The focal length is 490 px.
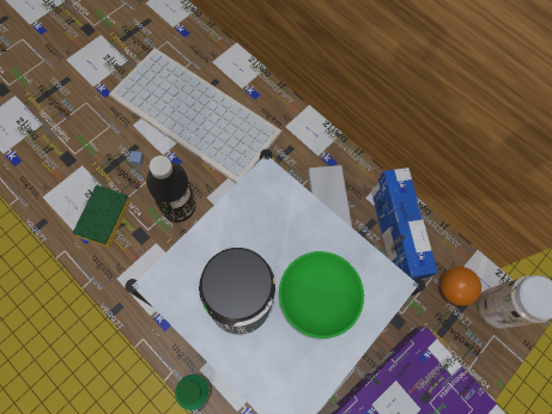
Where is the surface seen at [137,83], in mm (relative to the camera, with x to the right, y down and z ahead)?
(-260, -232, 903)

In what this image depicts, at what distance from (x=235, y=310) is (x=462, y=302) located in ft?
1.585

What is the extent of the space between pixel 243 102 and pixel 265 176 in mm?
347

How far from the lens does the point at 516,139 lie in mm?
981

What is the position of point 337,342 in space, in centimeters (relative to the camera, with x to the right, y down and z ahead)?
(6.8, 15.1, 55.4)

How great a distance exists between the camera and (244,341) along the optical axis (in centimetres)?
55.0

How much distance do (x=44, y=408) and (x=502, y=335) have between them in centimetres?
125.3

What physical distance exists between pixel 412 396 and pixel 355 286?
25.7cm

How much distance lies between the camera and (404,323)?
80.3 cm

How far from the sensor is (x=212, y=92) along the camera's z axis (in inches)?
35.44

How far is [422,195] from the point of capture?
4.666 ft

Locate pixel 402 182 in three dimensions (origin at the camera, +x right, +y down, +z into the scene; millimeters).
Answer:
(202, -39, 779)

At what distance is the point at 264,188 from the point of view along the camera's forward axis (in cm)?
60.7

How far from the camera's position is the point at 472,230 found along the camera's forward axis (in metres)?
1.357

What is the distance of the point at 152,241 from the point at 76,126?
26.5 cm

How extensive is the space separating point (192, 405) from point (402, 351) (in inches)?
12.17

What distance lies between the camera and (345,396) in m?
0.754

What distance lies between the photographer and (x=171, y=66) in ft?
2.999
